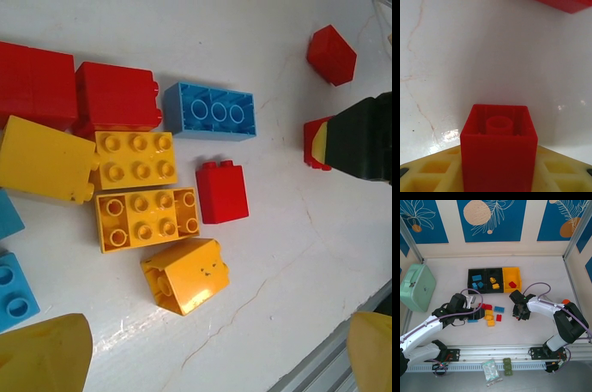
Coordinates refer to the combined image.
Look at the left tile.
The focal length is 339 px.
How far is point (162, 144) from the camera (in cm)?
20.2
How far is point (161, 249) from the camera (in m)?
0.220
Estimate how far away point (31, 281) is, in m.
0.174
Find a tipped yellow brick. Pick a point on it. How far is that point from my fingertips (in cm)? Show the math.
Where the fingertips would meet: pixel (218, 330), depth ≈ 9.4 cm
Tipped yellow brick: pixel (185, 274), depth ≈ 19.4 cm
Forward = object depth - fingertip depth = 19.4 - 9.4 = 10.0 cm
Right of the fingertips ≈ -1.7 cm
Down from the fingertips ≈ 0.5 cm
Distance = √(forward² + right² + down²) = √(10.0² + (-1.7)² + 0.5²) = 10.2 cm
